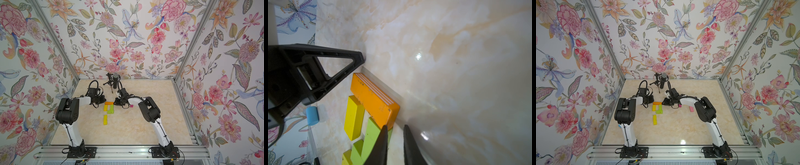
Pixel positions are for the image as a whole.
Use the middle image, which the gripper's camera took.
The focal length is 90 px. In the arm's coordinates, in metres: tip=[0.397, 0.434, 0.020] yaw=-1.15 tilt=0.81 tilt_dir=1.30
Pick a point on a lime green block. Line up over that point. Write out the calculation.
Lime green block: pixel (370, 135)
Spot straight below the gripper: (401, 130)
Offset right in the image: about -0.034 m
Offset up in the image: about -0.012 m
Image right, in the arm's axes = (cos(yaw), sin(yaw)) = (cos(-1.15), sin(-1.15)) = (0.408, -0.913)
Image up, in the arm's axes = (-sin(yaw), cos(yaw)) = (0.913, 0.408)
Move = offset right * image right + offset up * image up = -0.034 * (0.408, -0.913) + (-0.012) * (0.913, 0.408) = (-0.025, 0.026) m
Target = tip + move = (0.397, 0.434) + (-0.025, 0.026) = (0.372, 0.460) m
Length of the move = sqrt((-0.025)^2 + 0.026^2) = 0.036 m
Already lined up (within 0.02 m)? 0.036 >= 0.02, so no
